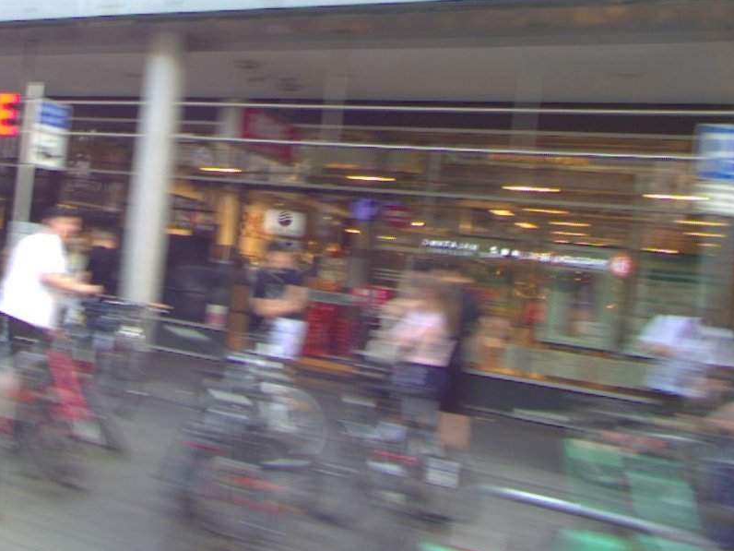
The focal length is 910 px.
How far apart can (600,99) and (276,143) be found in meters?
4.00

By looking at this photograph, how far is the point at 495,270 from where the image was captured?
480 inches

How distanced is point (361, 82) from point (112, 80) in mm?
3814

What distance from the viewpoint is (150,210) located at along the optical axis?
410 inches

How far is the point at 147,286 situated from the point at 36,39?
360cm

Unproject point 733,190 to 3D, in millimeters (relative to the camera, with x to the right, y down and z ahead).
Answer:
(2754, -634, 7782)

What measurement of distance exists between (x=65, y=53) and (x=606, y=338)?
770 centimetres

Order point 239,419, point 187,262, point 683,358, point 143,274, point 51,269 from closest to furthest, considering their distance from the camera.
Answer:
point 239,419 < point 51,269 < point 683,358 < point 143,274 < point 187,262

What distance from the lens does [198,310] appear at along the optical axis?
13607 mm

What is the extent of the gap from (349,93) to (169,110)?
9.41 feet

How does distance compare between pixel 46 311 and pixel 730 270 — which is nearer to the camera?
pixel 46 311

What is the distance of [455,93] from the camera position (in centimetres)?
1185

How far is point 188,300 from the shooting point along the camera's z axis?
13726 millimetres

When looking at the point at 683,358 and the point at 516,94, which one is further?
the point at 516,94

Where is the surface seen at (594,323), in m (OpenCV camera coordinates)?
(2.63, 0.56, 11.76)

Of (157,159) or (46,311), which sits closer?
(46,311)

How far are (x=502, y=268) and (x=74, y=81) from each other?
670cm

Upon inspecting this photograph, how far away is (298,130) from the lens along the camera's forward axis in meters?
12.5

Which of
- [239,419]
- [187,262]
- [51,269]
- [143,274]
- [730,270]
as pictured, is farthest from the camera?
[187,262]

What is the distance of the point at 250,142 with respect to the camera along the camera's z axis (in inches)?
444

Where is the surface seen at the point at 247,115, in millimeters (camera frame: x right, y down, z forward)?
(-1494, -1898, 11197)

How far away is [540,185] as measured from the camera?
14237mm

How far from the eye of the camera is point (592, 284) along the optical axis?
11809 millimetres
